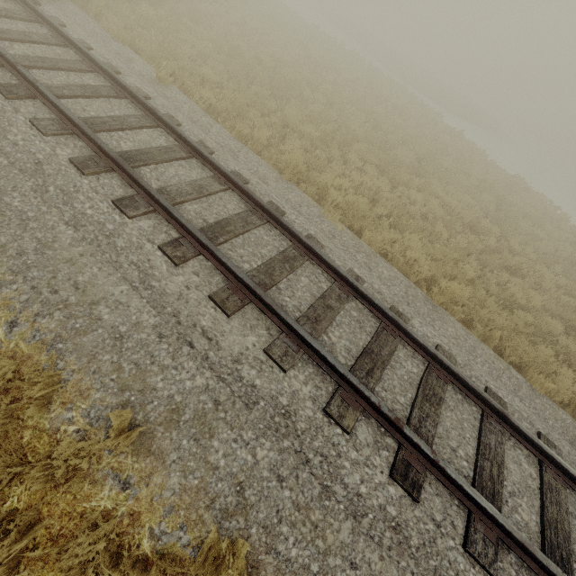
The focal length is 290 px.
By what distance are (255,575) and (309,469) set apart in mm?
950

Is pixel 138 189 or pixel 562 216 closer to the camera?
pixel 138 189

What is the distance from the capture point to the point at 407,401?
396 cm

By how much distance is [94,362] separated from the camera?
2.92 metres

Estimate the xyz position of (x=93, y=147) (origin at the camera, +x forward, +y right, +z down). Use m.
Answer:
(4.47, -3.02, -2.19)

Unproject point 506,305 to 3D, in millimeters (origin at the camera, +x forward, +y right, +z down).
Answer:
(8203, 6216, 500)

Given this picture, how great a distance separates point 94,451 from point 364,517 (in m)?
2.75

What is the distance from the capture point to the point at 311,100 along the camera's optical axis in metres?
11.9

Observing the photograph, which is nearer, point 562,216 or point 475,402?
point 475,402

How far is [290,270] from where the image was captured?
4.56 meters

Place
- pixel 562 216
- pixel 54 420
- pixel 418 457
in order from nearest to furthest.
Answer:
pixel 54 420 < pixel 418 457 < pixel 562 216

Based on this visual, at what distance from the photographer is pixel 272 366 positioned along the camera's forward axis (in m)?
3.48

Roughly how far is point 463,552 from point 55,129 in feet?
25.1

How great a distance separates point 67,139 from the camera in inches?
176

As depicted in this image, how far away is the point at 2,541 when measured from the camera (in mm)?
2248

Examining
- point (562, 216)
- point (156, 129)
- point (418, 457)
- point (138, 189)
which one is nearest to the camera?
point (418, 457)

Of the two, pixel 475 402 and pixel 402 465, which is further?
pixel 475 402

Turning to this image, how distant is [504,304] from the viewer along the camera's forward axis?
26.8 ft

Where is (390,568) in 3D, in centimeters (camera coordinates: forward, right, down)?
(283, 100, 275)

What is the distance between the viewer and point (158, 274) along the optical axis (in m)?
3.66

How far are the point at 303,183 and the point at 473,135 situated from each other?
29145 millimetres

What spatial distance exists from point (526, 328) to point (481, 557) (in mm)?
6255

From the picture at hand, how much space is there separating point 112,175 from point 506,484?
276 inches
